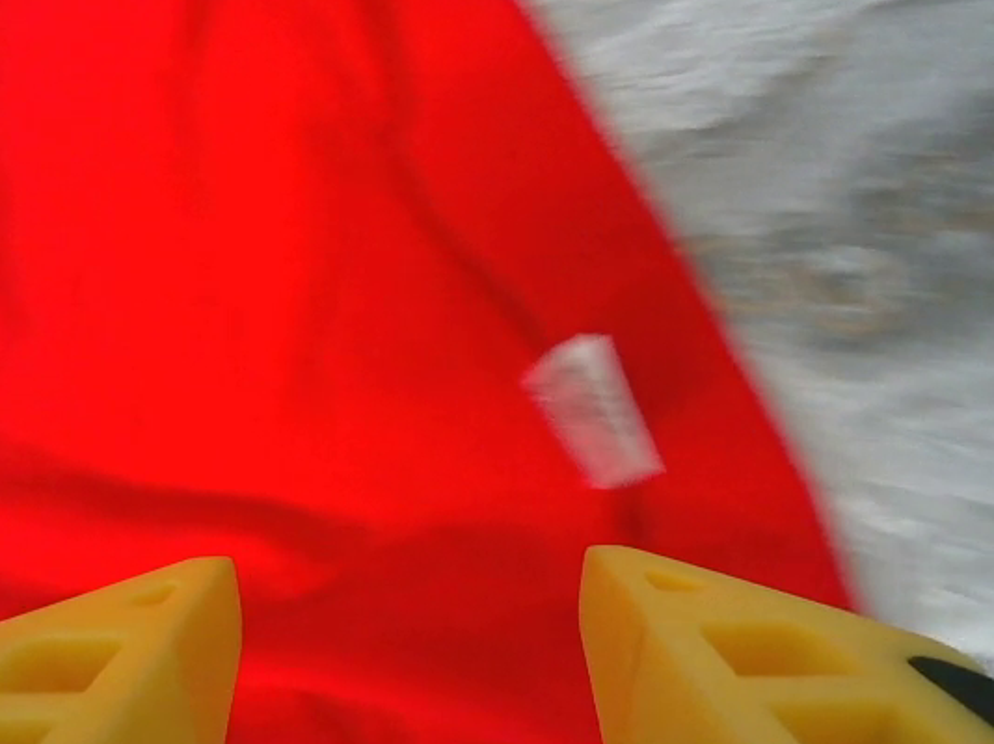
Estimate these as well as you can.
Which side of the cloth at (175, 239) would you tap to send it away from the middle of the picture, left or right?
right
If the gripper's lateral error is its position minus the small white tag at (596, 408)'s, with leftward positive in the camera view, is that error negative or positive?
positive
